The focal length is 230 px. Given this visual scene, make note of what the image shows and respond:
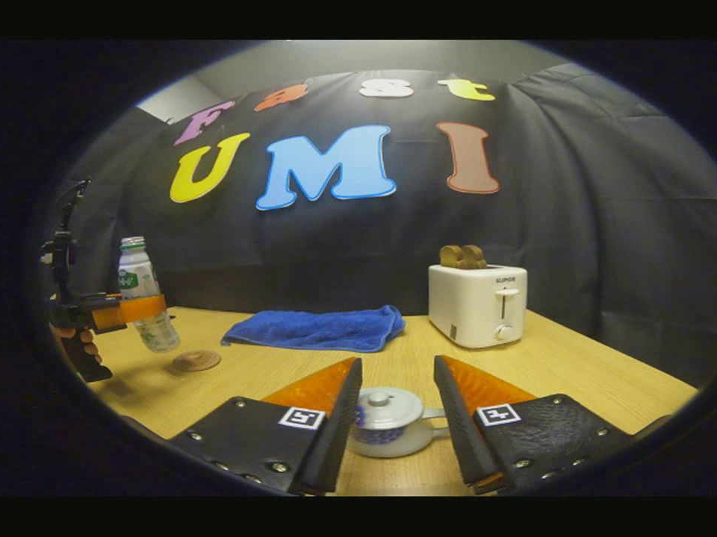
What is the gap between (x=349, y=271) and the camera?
0.58 metres

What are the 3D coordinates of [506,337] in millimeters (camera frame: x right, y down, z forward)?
(259, 134, 317)

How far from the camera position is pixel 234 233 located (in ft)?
1.98

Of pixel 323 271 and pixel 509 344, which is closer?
pixel 509 344

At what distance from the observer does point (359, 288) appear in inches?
23.30

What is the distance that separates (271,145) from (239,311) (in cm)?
61.3

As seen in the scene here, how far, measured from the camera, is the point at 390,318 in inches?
18.86

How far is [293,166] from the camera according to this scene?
1.803 feet

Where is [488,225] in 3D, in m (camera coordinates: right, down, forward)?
(0.347, -0.141, 0.527)

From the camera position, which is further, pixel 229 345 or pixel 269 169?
pixel 269 169

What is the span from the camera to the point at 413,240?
555 mm

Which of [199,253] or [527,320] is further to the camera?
[199,253]

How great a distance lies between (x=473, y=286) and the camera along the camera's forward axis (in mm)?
335

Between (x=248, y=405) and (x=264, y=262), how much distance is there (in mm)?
593

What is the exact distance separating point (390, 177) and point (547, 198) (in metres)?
0.47

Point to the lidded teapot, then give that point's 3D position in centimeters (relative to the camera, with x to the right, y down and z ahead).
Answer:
(389, 429), at (1.9, 12.9, 11.8)

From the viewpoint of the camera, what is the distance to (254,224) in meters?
0.59

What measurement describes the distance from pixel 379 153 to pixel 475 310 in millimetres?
496
